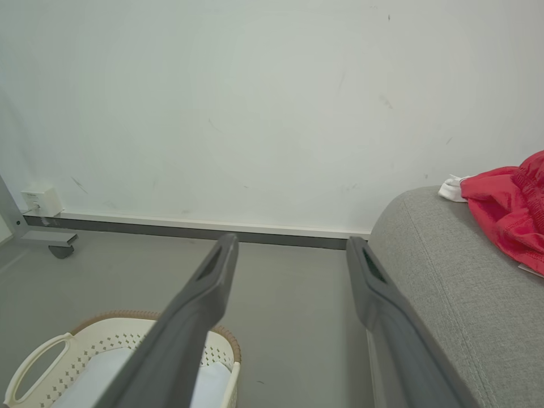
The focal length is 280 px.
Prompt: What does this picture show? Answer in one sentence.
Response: It shows a gripper's view of a room with a light-coloured basket on the floor and red cloth lying on grey upholstered furniture.

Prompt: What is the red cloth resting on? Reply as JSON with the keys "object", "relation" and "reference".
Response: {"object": "red cloth", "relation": "on", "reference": "grey upholstered furniture"}

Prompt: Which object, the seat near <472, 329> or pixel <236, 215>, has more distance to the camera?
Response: pixel <236, 215>

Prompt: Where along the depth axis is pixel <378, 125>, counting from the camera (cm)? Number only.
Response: 65.6

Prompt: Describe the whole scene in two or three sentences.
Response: Two dark grey gripper fingers reach into a room with a plain pale wall and a grey floor. A cream basket with a tan rim sits on the floor at the lower left, and a grey fabric piece of furniture that looks like a sofa is on the right. A crumpled red cloth with a bit of white lies on top of the furniture.

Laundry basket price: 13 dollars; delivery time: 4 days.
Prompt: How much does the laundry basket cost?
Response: The laundry basket costs 13 dollars.

